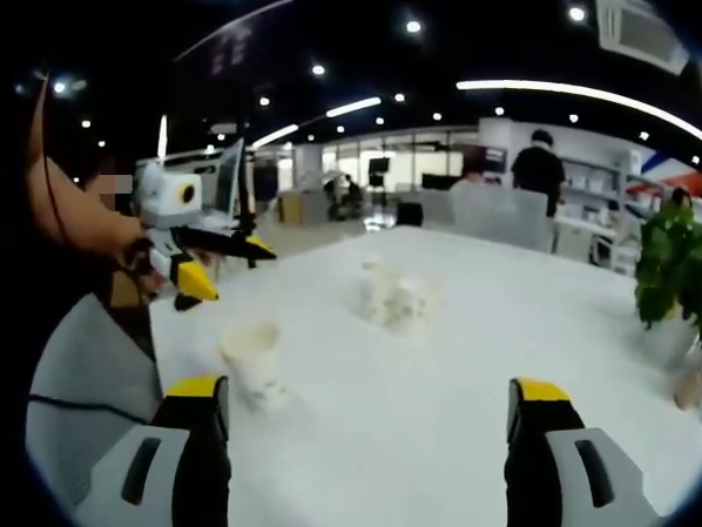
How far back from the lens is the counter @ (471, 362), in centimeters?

31.2 centimeters

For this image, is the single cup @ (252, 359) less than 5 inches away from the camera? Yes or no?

no

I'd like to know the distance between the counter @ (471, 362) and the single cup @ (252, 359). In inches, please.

11.5 inches

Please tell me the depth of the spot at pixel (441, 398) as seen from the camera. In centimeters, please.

25.7 centimeters

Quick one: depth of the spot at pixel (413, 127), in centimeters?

514.6 centimeters

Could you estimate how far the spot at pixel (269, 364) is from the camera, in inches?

8.9 inches

